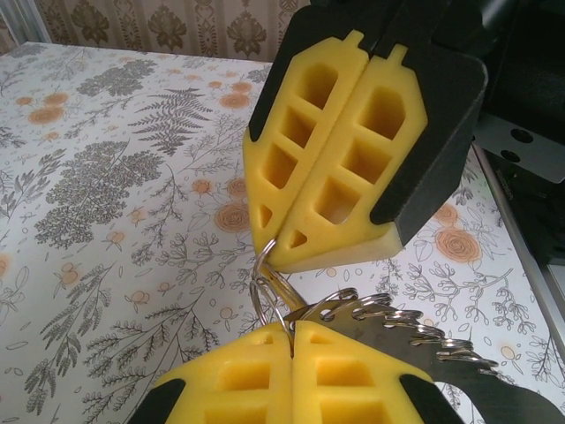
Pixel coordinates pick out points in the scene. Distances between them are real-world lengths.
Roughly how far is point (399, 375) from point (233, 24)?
2.066ft

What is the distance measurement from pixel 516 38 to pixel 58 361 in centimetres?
28.8

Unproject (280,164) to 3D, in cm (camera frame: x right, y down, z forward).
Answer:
(-0.2, -1.4, 10.1)

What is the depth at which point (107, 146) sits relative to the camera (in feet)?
1.278

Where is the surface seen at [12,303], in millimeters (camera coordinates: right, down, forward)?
(-203, 67, 253)

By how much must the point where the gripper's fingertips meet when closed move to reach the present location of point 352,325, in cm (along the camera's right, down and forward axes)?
(1.9, 0.0, 1.0)

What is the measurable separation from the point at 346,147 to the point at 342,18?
3.2cm

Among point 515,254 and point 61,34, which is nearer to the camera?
point 515,254

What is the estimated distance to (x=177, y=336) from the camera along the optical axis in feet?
0.787

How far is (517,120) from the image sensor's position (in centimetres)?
9.9

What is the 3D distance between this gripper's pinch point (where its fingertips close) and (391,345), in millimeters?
32

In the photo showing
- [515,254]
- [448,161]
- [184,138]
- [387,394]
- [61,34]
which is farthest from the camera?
[61,34]

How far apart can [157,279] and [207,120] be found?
0.235m

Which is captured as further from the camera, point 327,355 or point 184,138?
point 184,138

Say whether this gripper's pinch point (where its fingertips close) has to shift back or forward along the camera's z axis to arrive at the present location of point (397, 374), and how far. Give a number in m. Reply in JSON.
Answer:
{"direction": "back", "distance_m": 0.029}

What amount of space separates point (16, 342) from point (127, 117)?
291mm

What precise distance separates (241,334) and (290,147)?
18.6 centimetres

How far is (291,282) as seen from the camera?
27.4cm

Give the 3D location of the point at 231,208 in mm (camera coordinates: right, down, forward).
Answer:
(-51, -3, 328)

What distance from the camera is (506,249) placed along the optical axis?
305 millimetres

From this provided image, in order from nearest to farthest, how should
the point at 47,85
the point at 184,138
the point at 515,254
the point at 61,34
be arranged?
1. the point at 515,254
2. the point at 184,138
3. the point at 47,85
4. the point at 61,34

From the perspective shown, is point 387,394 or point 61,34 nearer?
point 387,394

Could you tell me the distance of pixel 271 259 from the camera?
98 mm

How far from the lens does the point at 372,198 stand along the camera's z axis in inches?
3.18

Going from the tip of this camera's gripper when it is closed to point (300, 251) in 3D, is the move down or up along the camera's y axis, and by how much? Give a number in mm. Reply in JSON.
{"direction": "up", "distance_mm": 24}

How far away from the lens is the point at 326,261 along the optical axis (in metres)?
0.095

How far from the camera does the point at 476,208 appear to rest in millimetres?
341
